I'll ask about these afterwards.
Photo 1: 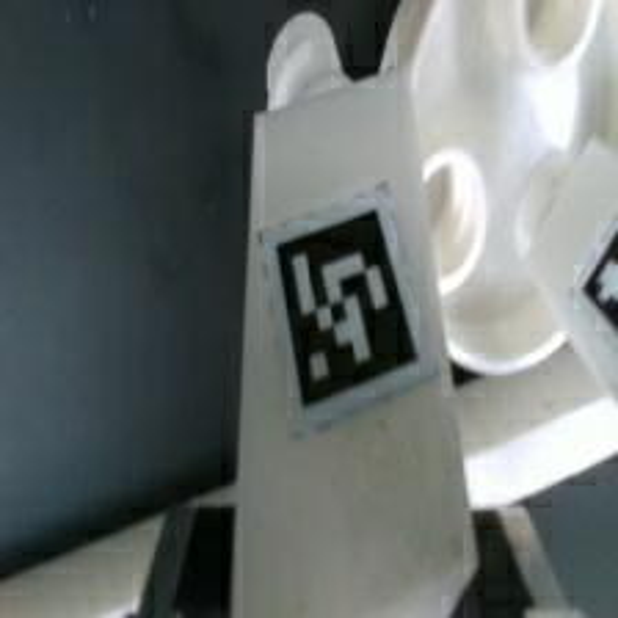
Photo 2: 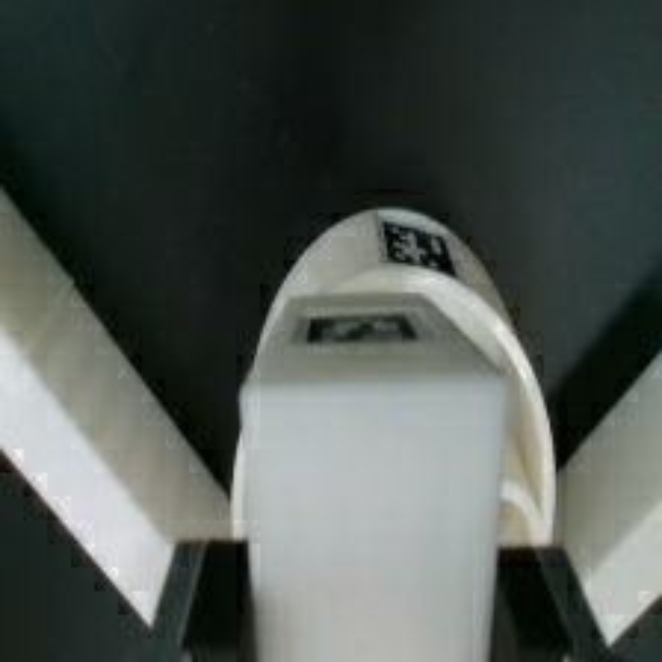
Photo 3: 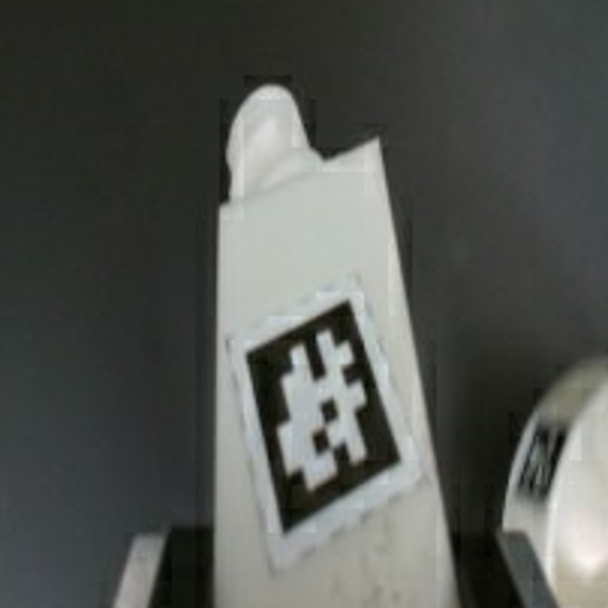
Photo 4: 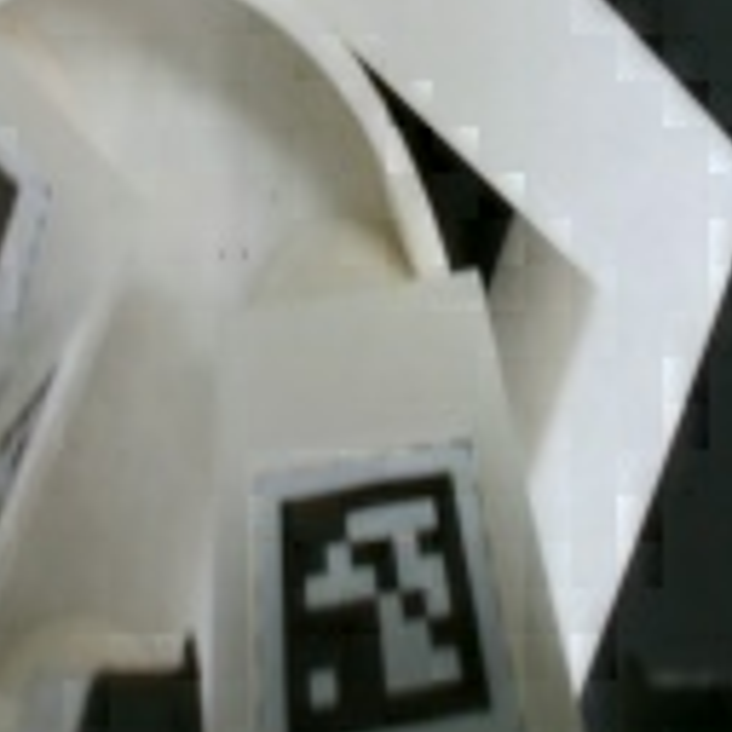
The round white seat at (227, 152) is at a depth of 140 mm.
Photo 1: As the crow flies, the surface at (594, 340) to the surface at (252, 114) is 127 mm.
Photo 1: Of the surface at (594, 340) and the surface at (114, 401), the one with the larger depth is the surface at (114, 401).
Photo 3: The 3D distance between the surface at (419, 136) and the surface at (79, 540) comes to 176 mm.
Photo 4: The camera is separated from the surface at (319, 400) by 93 mm.
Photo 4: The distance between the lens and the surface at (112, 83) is 135 mm.
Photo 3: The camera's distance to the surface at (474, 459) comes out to 213 mm.
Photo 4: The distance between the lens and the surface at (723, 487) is 189 mm.
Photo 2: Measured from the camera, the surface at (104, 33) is 140 mm away.
